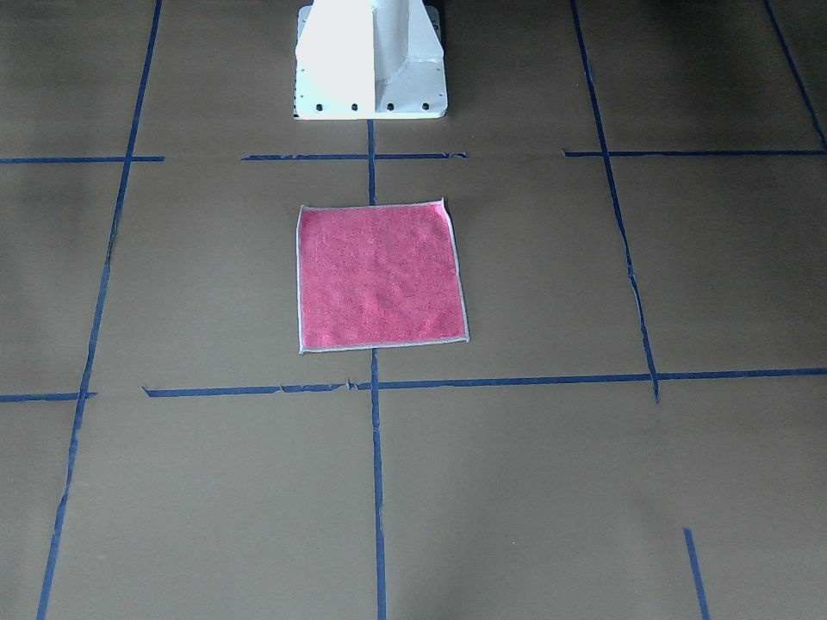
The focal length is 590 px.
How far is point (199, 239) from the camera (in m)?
0.918
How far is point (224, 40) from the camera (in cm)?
108.4
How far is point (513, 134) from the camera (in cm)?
102.7
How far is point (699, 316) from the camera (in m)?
0.897
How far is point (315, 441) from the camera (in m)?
0.800
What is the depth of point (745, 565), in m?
0.755
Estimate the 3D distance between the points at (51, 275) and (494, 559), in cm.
74.9
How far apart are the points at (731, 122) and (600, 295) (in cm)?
45.0
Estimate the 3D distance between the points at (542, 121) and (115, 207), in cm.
72.3
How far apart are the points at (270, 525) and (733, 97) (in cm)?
106.3
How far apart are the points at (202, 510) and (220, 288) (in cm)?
31.6
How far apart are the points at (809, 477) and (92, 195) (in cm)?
113.0
